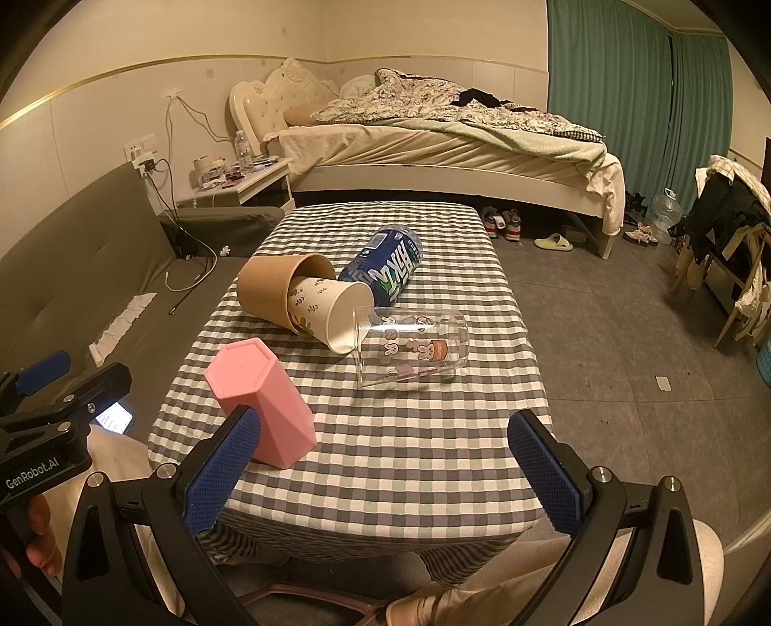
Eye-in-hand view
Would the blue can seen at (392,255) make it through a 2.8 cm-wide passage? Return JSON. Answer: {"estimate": false}
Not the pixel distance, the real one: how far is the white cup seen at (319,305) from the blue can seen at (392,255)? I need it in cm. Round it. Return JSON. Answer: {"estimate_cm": 10}
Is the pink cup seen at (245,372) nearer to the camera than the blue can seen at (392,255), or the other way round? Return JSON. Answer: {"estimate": "pink cup"}
